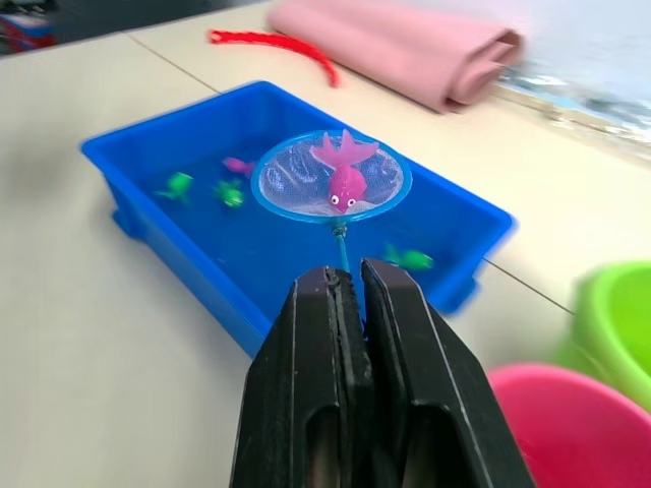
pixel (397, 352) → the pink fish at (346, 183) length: 14 cm
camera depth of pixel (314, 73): 64 cm
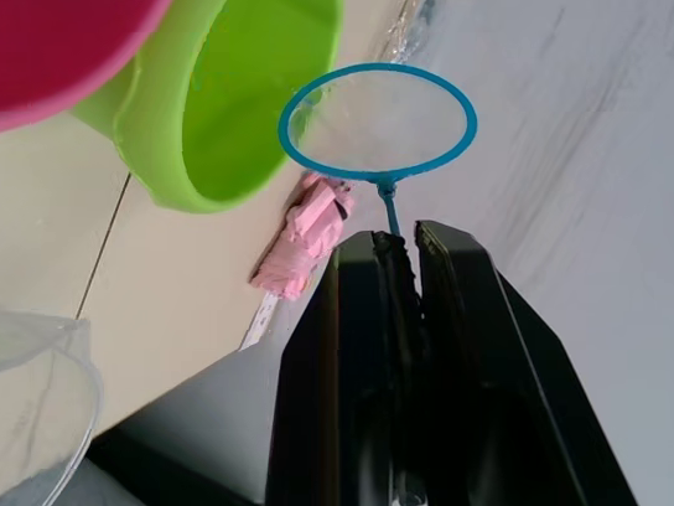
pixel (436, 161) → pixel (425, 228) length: 9 cm
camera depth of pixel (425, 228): 8 cm
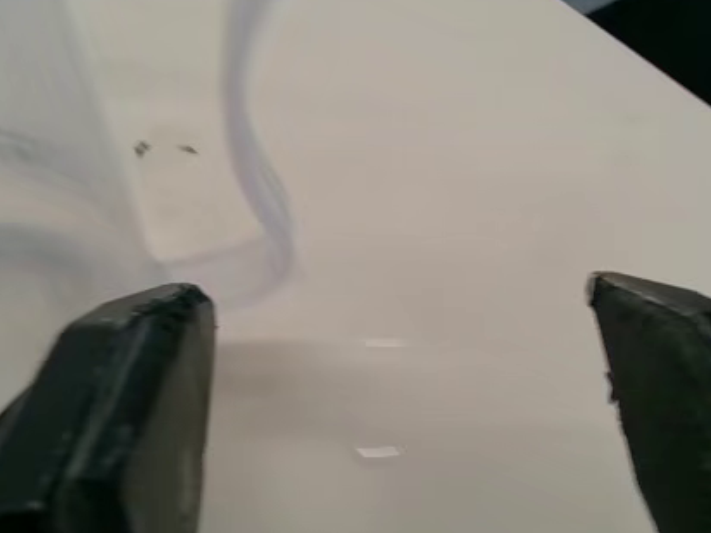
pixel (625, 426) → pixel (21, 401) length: 7 cm
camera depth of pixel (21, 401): 7 cm
